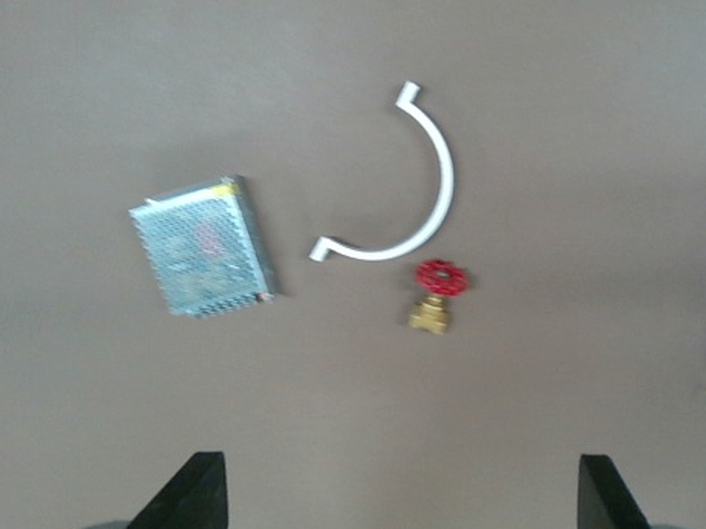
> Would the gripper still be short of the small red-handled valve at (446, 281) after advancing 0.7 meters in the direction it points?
No.
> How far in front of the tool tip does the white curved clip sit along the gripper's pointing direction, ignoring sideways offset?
~0.434 meters.
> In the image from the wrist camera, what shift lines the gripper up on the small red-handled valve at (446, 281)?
0.016 meters right, then 0.004 meters up.
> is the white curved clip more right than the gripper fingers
No.
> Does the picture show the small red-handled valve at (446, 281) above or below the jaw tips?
Above.
